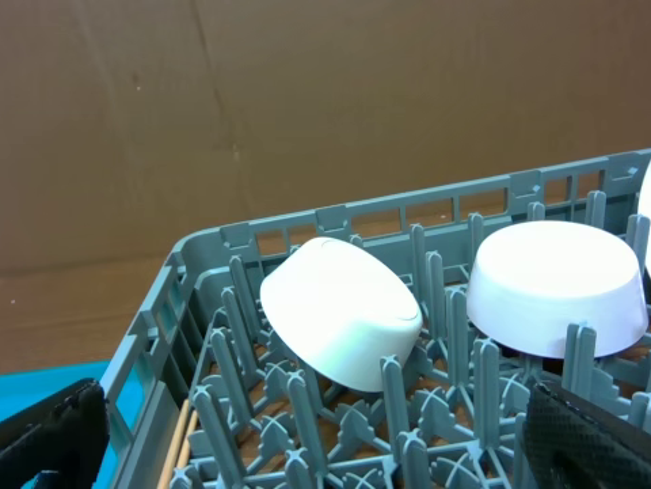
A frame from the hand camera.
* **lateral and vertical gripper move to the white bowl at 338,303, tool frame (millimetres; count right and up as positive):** (14, -74)
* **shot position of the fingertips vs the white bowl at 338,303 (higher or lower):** lower
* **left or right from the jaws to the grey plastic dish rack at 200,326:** left
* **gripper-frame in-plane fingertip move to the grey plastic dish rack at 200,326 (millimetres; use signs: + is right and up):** (-111, -177)
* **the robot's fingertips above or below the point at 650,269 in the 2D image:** below
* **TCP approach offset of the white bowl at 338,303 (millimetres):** 157
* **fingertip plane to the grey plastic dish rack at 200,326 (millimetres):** 277
